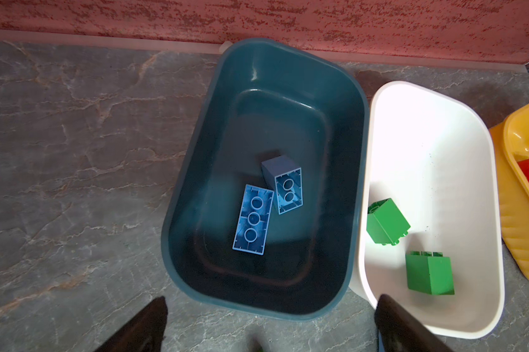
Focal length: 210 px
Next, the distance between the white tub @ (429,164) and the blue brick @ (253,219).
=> 27.2 cm
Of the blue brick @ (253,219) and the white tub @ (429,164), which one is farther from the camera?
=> The white tub
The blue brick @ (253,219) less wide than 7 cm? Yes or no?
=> Yes
